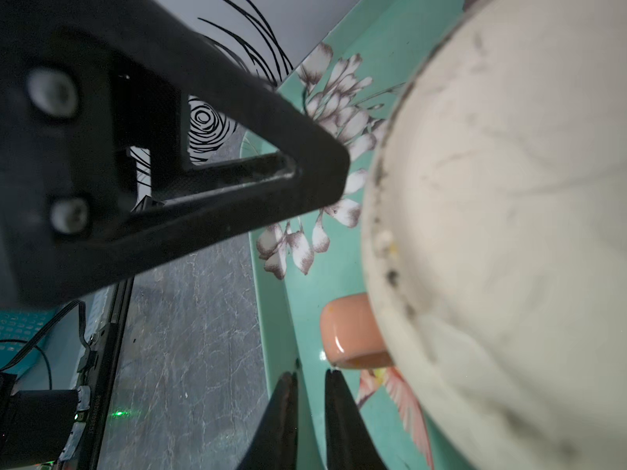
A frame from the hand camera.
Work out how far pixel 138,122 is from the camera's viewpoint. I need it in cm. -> approximately 10.8 cm
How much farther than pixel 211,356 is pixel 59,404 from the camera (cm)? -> approximately 6.4 cm
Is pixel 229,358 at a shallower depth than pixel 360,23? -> yep
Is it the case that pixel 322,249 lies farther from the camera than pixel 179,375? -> nope
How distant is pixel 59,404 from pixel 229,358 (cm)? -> approximately 23.3 cm
